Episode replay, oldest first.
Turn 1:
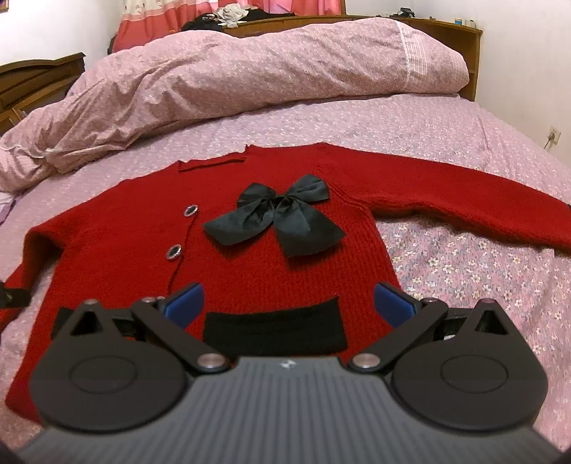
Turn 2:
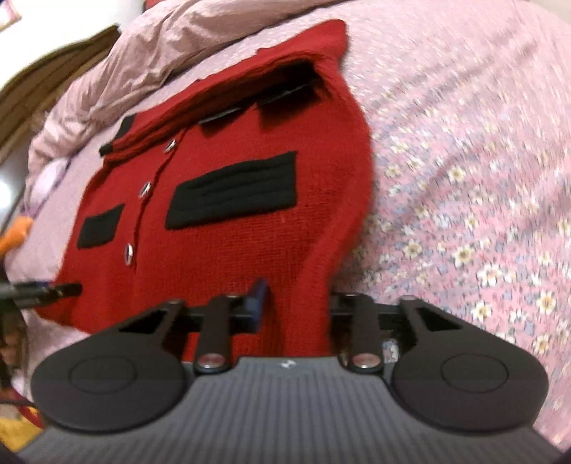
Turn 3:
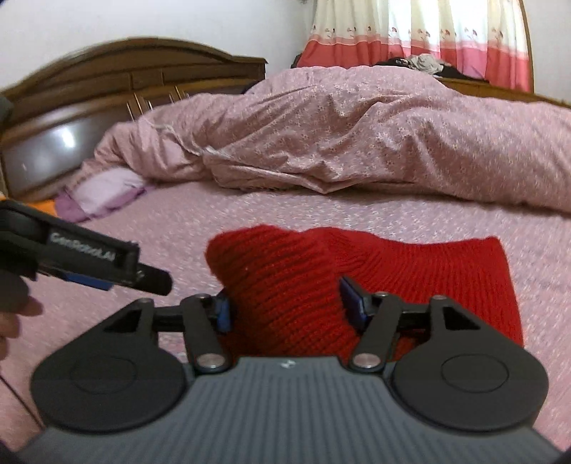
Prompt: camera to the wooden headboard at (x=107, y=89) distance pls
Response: approx. 94.1 cm

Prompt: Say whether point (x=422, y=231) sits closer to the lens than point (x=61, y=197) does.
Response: yes

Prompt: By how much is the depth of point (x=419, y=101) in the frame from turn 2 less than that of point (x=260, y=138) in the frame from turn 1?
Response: 34.2 cm

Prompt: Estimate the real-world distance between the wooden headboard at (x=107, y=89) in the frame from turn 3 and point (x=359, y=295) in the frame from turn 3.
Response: approx. 139.1 cm

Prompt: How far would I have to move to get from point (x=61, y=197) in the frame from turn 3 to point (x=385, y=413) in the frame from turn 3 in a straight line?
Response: approx. 101.9 cm

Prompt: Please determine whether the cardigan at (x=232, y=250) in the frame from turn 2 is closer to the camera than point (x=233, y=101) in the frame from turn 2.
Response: yes

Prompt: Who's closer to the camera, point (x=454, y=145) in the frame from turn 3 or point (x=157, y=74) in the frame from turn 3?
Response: point (x=454, y=145) in the frame from turn 3

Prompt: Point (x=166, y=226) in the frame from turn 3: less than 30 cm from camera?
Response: no

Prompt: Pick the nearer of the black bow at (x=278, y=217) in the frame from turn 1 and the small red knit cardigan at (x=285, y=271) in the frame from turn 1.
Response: the small red knit cardigan

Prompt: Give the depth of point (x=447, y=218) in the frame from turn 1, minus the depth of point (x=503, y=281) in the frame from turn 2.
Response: 17.2 cm

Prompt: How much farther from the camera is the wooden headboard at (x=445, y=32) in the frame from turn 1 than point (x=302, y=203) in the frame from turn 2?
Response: 127.5 cm

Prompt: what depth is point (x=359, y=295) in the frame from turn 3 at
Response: approx. 10.0 cm

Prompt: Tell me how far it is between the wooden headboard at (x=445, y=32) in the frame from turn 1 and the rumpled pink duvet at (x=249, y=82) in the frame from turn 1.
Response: approx. 197.5 cm

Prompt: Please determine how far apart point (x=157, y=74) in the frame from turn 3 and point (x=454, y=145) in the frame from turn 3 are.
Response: approx. 141.8 cm

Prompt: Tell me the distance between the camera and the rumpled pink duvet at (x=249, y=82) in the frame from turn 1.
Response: approx. 59.1 cm

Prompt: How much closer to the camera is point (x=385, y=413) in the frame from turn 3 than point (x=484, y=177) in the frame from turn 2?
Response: 8.8 cm

